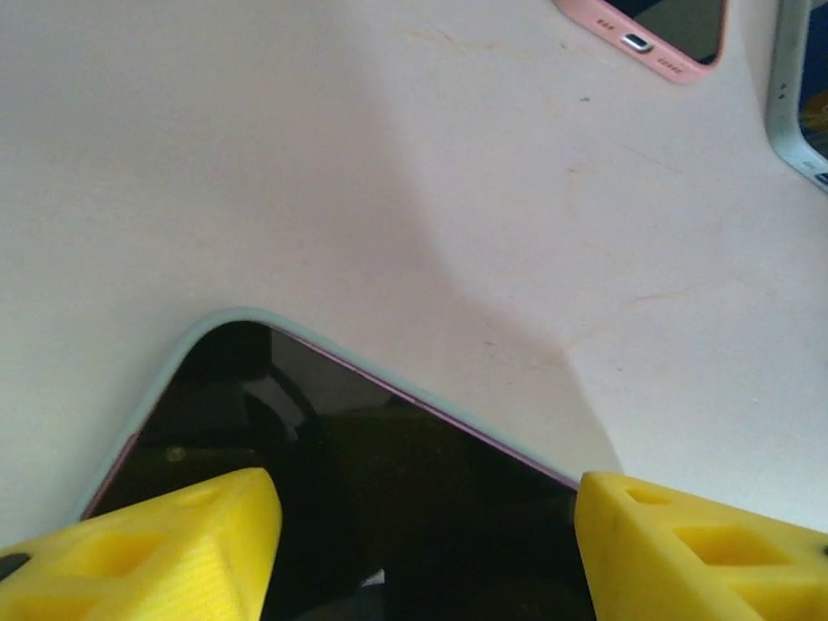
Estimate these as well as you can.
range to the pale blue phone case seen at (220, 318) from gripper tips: 5.4 centimetres.
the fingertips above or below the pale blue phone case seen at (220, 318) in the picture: Below.
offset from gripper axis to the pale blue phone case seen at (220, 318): 4.1 centimetres left and 2.6 centimetres up.
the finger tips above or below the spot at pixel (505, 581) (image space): Above.
